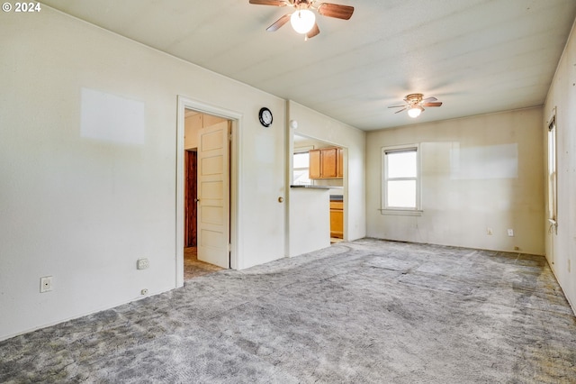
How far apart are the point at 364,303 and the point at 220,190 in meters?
2.46

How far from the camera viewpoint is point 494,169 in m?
5.29

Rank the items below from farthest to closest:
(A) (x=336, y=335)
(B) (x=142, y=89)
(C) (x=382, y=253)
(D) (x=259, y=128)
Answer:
(C) (x=382, y=253) → (D) (x=259, y=128) → (B) (x=142, y=89) → (A) (x=336, y=335)

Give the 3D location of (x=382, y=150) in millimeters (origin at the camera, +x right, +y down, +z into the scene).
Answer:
(2235, -964, 6672)

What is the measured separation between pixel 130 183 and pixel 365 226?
5.47 meters

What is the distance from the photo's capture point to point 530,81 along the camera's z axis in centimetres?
380

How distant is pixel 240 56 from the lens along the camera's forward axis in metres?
3.18

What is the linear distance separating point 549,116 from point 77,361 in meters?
6.00

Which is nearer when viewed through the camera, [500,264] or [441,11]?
[441,11]

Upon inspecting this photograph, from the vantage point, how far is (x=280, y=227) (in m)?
4.56

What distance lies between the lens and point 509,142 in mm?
5152

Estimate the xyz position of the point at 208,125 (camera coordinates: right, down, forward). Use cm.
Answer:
(-143, -119, 511)

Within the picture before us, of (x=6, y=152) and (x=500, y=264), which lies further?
(x=500, y=264)

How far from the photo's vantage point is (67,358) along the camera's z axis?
181 centimetres

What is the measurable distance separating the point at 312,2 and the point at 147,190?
2302 millimetres

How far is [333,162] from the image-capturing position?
6.99m

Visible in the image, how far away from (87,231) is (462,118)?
6364 mm

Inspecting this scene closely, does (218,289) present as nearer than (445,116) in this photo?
Yes

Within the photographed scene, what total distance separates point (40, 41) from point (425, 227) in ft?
21.4

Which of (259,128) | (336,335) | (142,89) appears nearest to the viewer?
(336,335)

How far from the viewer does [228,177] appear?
13.1ft

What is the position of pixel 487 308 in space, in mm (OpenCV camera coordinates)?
(1834, 1072, 2607)

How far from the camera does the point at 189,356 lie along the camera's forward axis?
1.83 metres
